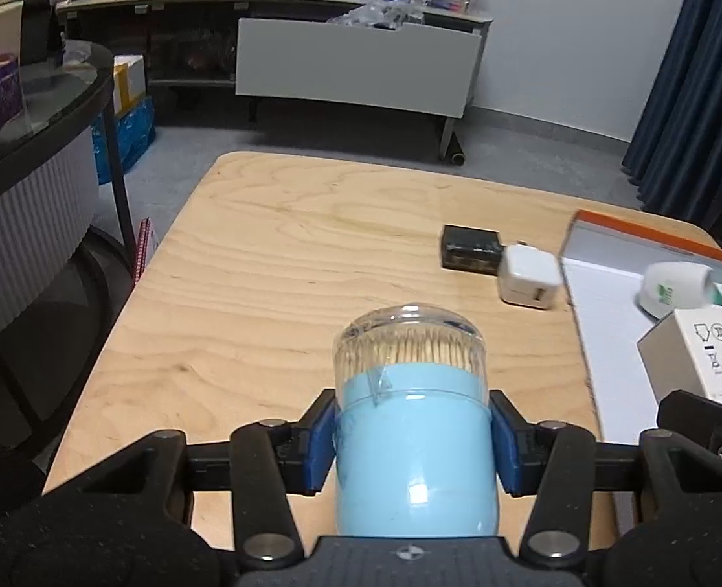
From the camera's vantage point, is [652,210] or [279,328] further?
[652,210]

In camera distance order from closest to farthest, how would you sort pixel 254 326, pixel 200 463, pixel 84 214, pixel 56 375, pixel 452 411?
pixel 200 463
pixel 452 411
pixel 254 326
pixel 84 214
pixel 56 375

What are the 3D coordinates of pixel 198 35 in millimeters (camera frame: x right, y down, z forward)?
(-488, -738, 1202)

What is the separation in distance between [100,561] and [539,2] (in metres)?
1.76

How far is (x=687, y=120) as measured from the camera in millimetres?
1143

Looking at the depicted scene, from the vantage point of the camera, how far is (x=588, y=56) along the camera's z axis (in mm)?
1437

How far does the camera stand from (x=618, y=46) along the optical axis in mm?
1385

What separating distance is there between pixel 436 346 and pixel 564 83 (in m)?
1.75

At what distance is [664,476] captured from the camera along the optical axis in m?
0.07

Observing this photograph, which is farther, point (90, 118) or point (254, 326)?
point (90, 118)

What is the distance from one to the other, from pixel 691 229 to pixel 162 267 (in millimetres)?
568

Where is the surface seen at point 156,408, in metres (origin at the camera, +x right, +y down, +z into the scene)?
(-0.114, 0.062, 0.245)

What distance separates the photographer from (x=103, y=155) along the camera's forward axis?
1.07 m

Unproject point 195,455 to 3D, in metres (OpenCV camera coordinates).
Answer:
(-0.037, 0.035, 0.097)

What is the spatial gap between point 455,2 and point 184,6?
2.508 ft

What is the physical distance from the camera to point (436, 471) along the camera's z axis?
0.11 meters

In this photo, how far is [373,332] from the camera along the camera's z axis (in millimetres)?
133

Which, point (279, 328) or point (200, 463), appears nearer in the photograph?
point (200, 463)

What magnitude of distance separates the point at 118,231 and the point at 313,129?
0.72m

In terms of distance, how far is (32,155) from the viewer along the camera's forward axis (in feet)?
1.21

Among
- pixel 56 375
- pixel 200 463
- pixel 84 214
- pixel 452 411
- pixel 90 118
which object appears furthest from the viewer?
pixel 56 375

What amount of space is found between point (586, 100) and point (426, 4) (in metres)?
0.78

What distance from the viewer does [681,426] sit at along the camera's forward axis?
12.4 cm
